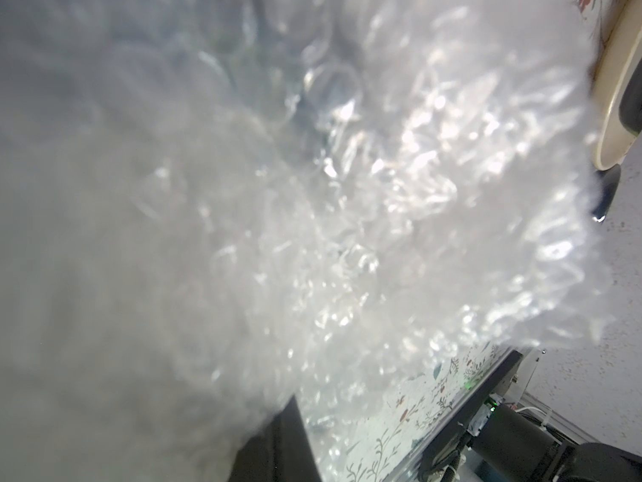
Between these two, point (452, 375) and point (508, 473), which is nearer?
point (452, 375)

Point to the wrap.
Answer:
(333, 206)

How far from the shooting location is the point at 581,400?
615 mm

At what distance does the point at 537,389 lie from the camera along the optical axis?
669mm

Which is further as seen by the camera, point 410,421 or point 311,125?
point 410,421

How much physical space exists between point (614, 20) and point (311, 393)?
25.9 cm

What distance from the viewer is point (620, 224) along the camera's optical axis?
1.587 feet

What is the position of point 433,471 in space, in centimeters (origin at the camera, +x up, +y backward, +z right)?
(-23.4, -33.1, 11.9)

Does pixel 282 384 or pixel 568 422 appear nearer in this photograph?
pixel 282 384

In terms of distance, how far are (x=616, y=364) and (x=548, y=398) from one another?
15.1 centimetres

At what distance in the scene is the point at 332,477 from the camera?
7.21 inches

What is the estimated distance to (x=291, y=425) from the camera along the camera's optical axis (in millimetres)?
74

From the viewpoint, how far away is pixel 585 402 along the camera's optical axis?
612mm

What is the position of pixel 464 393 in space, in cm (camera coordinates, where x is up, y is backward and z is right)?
(-15.3, -32.9, 15.0)

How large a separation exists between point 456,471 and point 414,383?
20.0 cm

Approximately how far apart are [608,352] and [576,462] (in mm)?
340

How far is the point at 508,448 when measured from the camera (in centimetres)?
33.5

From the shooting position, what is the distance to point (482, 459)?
1.210ft
